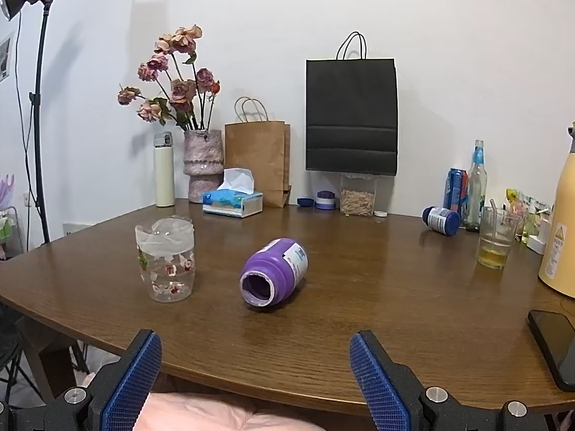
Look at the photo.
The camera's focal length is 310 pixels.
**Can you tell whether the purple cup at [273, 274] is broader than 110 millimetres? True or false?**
False.

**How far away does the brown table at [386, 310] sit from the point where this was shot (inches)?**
About 13.6 inches from the camera.

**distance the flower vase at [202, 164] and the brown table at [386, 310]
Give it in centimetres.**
~76.4 centimetres

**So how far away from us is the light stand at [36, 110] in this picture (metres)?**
0.840 metres, roughly.

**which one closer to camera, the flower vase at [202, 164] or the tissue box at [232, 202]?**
The closer one is the tissue box.

